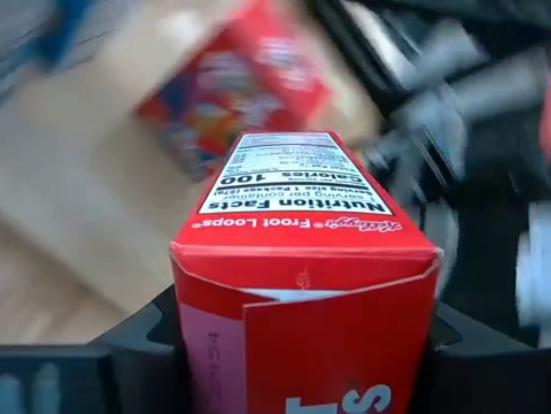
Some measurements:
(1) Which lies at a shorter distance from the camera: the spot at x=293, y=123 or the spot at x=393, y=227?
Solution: Closer: the spot at x=393, y=227
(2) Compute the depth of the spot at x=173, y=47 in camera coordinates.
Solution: About 29.9 cm from the camera.
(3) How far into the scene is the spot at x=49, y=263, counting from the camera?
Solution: Roughly 24.6 cm from the viewpoint.
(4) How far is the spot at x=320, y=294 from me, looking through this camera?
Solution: Approximately 5.8 cm.
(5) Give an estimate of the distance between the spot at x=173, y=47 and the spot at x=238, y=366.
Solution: Around 29.5 cm.
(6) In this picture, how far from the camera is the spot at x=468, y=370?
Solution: Somewhere near 5.6 cm.
